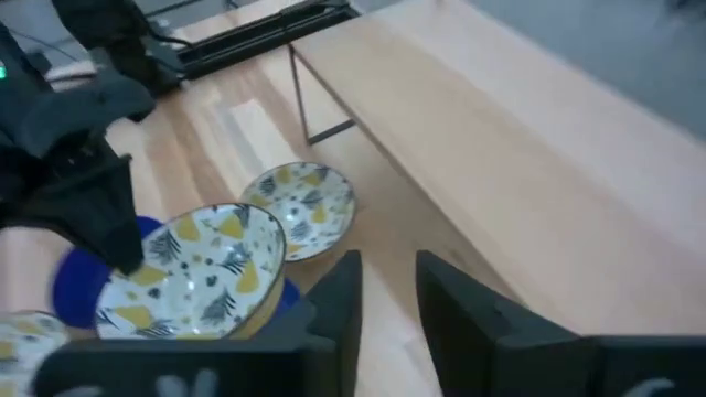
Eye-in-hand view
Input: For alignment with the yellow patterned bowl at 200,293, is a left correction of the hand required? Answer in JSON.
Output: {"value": true}
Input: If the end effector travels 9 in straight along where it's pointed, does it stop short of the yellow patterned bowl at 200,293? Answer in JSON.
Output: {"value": false}
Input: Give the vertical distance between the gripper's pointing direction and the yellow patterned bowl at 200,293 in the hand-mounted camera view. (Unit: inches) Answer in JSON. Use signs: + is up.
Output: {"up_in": -3.5}
